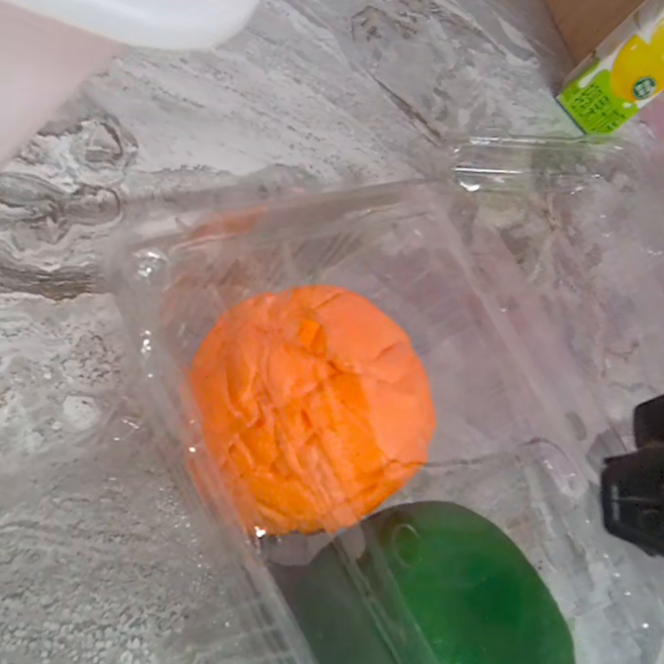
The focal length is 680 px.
If someone looks at this photo as it is, which side, right or left, should they search for the green fruit at column 432, row 614?
(A) left
(B) right
B
With x increasing rightward in the image, would sorting the list [the bright orange at column 310, row 379, the green fruit at column 432, row 614] by descending x leave it unchanged?
(A) no
(B) yes
A
